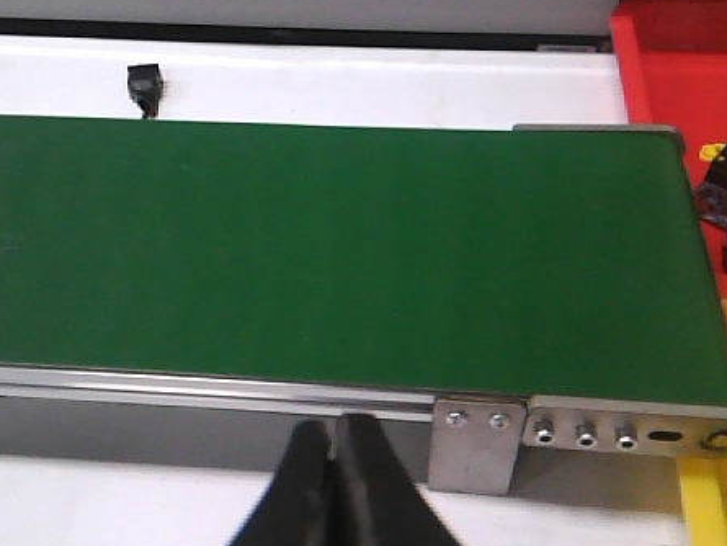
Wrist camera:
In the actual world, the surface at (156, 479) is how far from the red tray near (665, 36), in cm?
I get 41 cm.

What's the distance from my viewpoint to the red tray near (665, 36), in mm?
I'd estimate 526 mm.

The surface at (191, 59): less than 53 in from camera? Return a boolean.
true

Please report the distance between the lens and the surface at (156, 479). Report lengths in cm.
Maybe 35 cm.

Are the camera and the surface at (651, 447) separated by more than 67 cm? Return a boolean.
false

